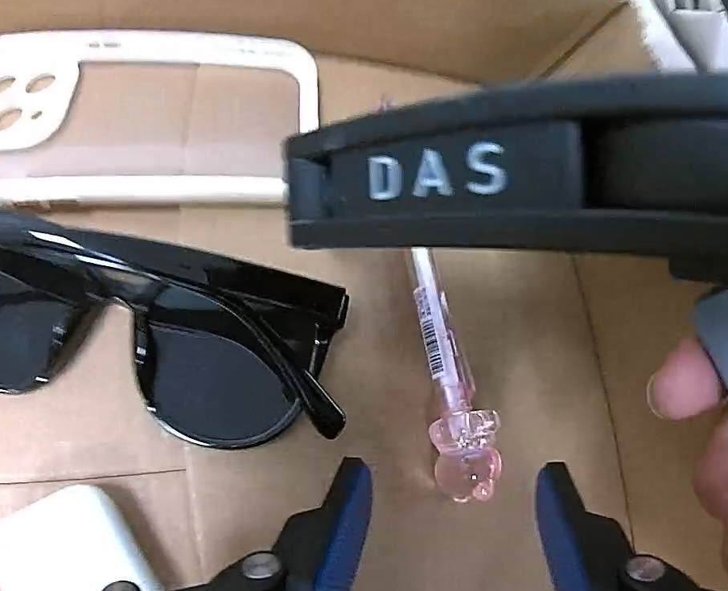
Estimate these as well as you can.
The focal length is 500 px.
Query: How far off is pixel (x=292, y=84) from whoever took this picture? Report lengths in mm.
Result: Its depth is about 192 mm.
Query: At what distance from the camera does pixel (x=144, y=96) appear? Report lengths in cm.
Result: It's 16.5 cm away.
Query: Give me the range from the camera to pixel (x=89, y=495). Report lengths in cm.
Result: It's roughly 11.8 cm from the lens.
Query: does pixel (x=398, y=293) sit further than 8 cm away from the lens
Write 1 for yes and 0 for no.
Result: 1
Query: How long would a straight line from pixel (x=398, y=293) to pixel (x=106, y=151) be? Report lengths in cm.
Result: I get 11.9 cm.
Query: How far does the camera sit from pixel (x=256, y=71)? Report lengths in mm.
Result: About 187 mm.
